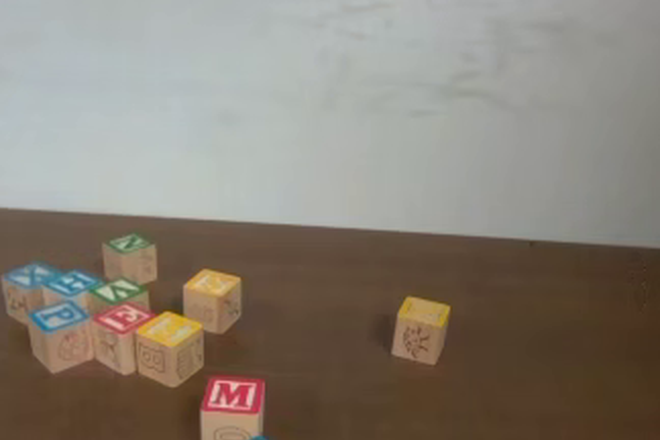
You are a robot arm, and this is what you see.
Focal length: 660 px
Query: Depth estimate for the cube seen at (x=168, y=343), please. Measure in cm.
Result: 39 cm
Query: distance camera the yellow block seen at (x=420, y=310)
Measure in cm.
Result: 44 cm
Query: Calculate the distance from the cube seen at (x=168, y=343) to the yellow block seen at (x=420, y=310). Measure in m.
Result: 0.17 m
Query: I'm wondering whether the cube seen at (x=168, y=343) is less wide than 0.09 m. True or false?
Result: true
